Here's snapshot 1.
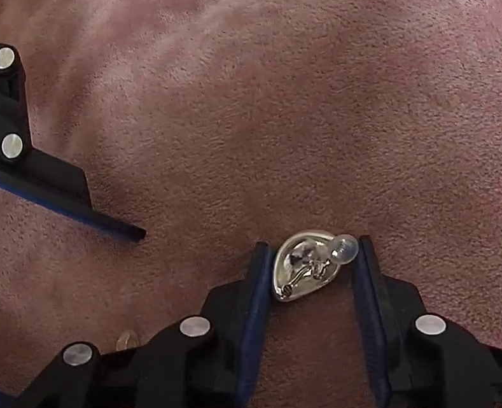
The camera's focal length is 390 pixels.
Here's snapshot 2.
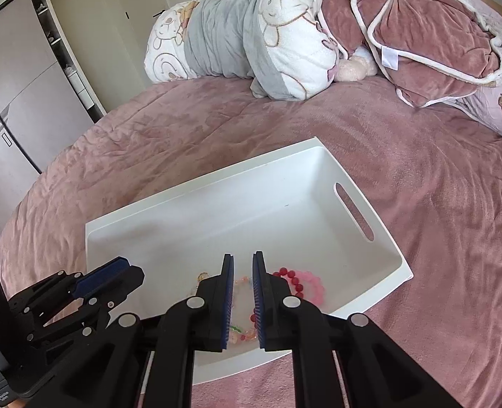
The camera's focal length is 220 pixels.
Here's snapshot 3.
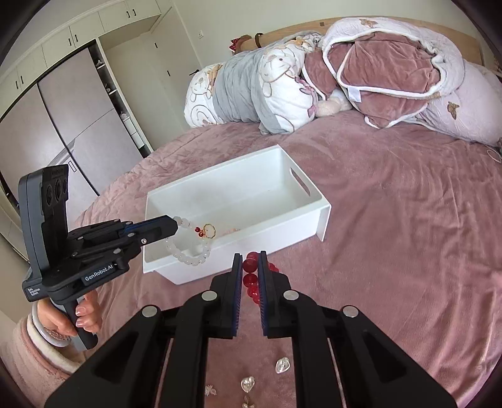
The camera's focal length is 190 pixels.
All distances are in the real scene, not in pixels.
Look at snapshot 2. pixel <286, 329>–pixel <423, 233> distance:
33.0 cm
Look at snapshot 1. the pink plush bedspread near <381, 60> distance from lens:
12.6 cm
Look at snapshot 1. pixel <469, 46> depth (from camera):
12.2 cm
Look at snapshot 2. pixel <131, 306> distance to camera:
23.0 cm
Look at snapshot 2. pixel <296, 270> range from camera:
26.2 cm
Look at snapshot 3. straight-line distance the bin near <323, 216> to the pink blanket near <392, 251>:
14.9 cm
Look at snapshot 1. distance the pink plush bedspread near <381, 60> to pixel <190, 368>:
11.5 cm
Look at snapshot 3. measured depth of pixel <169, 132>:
258.3 cm
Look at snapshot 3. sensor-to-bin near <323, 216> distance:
28.9 cm
